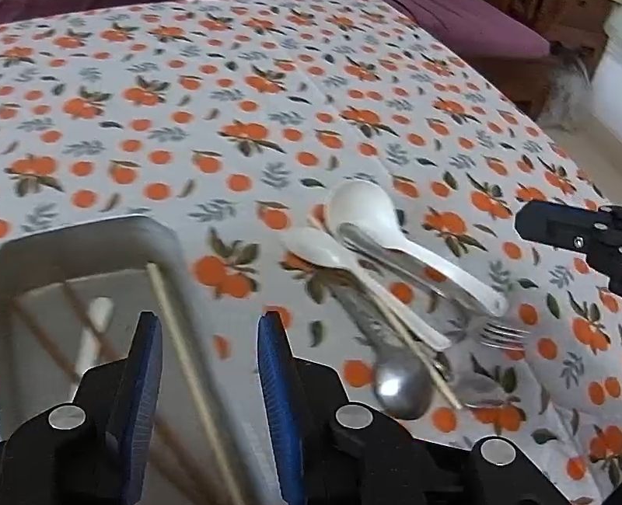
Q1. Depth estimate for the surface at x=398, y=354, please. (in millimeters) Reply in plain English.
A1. The camera is separated from the surface at x=398, y=354 by 331 millimeters.

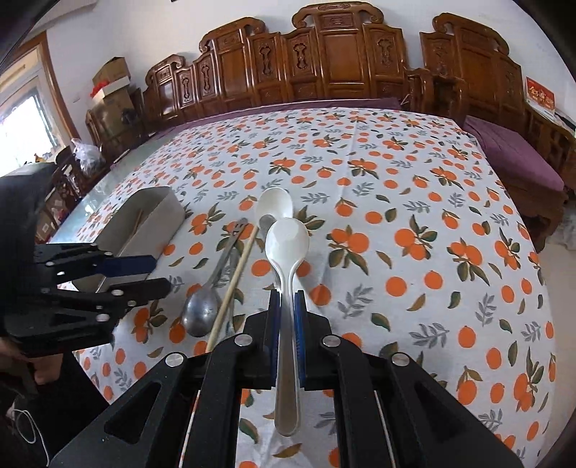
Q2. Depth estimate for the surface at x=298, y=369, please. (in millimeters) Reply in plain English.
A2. The camera is separated from the surface at x=298, y=369 by 74 millimeters.

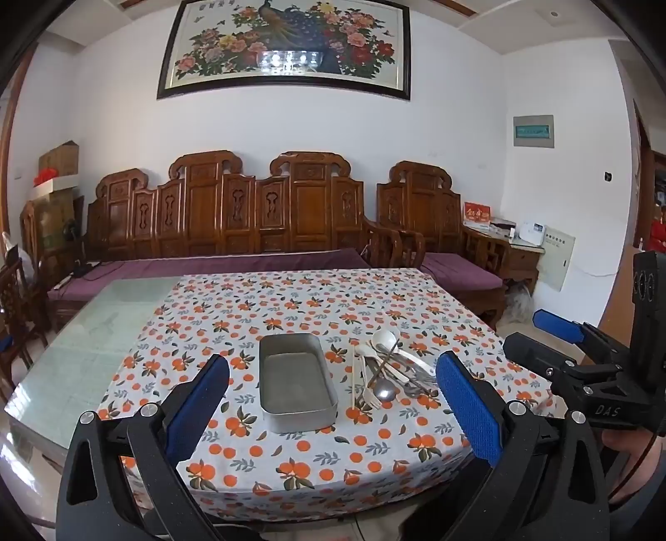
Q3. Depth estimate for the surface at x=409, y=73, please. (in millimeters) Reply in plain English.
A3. The camera is separated from the surface at x=409, y=73 by 1362 millimeters.

